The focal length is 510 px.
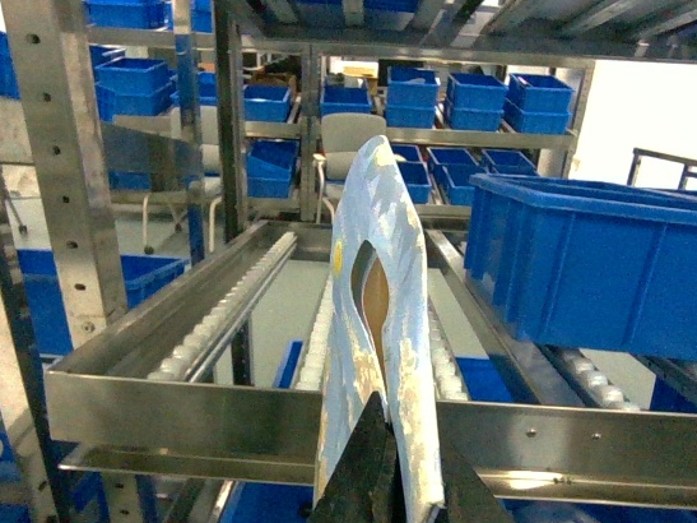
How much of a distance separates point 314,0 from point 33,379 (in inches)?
34.02

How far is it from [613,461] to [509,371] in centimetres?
13.4

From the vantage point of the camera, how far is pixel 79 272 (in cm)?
55.7

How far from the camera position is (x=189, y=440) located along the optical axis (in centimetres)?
47.5

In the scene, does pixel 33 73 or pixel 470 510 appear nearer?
pixel 470 510

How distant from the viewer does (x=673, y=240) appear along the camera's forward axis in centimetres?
55.6

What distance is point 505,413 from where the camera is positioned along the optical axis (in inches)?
17.92

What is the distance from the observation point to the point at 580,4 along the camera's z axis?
3.251 feet

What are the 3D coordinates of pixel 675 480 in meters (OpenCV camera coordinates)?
(0.311, 0.208, 0.470)

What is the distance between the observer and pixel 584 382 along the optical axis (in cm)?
55.7

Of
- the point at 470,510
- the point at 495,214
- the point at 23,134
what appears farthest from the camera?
the point at 495,214

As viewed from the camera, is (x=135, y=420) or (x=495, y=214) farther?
(x=495, y=214)

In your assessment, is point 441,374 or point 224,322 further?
point 224,322

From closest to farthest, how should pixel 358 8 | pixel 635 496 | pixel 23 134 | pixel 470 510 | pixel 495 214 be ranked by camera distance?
1. pixel 470 510
2. pixel 635 496
3. pixel 23 134
4. pixel 495 214
5. pixel 358 8

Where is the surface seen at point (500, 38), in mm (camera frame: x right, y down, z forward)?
(347, -507, 1188)

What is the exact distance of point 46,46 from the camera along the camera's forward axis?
0.480 meters

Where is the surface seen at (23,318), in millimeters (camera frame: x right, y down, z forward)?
(-377, 66, 585)

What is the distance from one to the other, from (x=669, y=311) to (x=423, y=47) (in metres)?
0.850

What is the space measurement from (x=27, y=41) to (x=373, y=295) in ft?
1.690

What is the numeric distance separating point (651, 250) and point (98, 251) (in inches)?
23.93

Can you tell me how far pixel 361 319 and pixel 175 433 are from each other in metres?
0.414

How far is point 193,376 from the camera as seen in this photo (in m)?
0.568

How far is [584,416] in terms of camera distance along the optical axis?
455 mm
